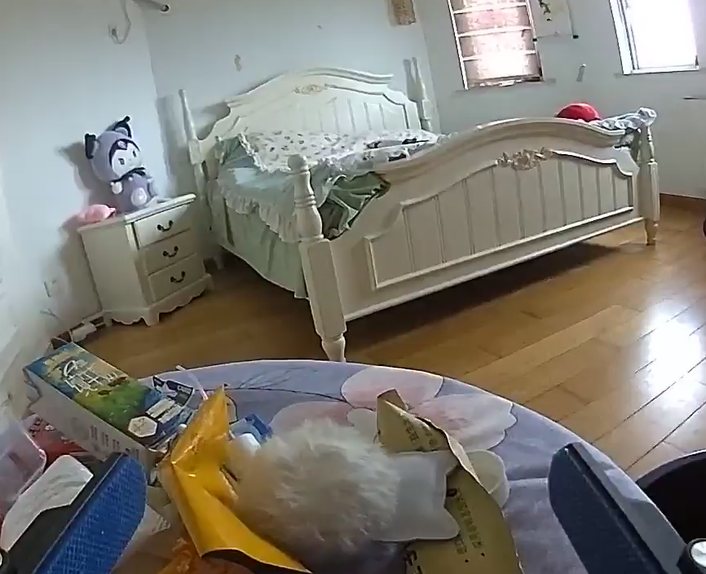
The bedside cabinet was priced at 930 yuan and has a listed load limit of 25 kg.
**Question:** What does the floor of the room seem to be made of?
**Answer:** Wooden planks

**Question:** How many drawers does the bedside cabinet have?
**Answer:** Three

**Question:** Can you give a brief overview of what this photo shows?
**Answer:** It shows a bedroom with a large pale bed, a small bedside cabinet with a plush toy on it, and windows in the far wall. In the foreground, a round surface with a floral cover holds a carton, a fluffy whitish item and some packaging. Two blue gripper pads reach in from the bottom corners.

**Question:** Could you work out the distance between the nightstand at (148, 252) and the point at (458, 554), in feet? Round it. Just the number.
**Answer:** 9

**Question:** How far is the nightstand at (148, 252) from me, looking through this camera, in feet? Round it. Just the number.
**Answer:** 8

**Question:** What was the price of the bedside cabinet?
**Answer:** 930 yuan

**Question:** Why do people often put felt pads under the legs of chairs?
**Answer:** Felt pads help keep the legs from scratching the floor and make moving the chair quieter.

